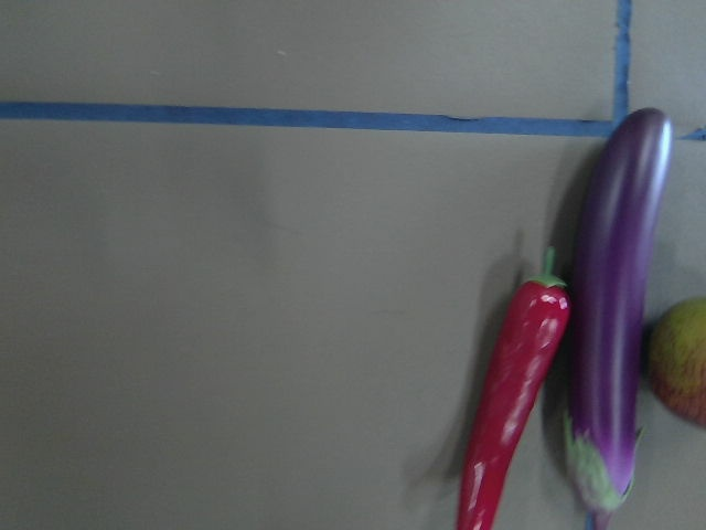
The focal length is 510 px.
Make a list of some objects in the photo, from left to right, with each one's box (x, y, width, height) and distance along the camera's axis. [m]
- red chili pepper: [457, 248, 112, 282], 0.267 m
- purple eggplant: [566, 108, 106, 422], 0.265 m
- green red apple: [649, 297, 57, 129], 0.256 m

